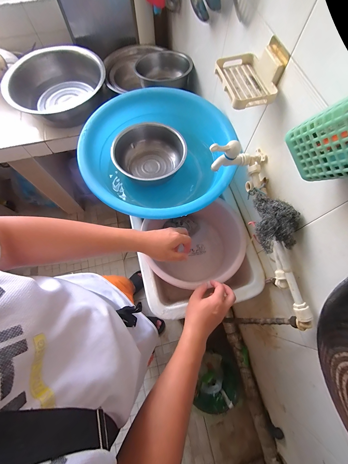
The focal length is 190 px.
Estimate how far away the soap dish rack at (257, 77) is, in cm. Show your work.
Opposite edges: (221, 85), (290, 56)
Actual size ≈ 13.9 cm
Size in pixels = √((290 - 221)² + (85 - 56)²) = 75 px
Depth = focal length × actual size / size in pixels = 190 × 13.9 / 75 = 35.2 cm
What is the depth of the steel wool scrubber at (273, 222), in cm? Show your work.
Opposite edges: (267, 196), (267, 253)
Actual size ≈ 11.7 cm
Size in pixels = 253 - 196 = 57 px
Depth = focal length × actual size / size in pixels = 190 × 11.7 / 57 = 39.0 cm
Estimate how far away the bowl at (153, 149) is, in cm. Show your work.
Opposite edges: (110, 151), (187, 151)
Actual size ≈ 24.1 cm
Size in pixels = 187 - 110 = 77 px
Depth = focal length × actual size / size in pixels = 190 × 24.1 / 77 = 59.5 cm
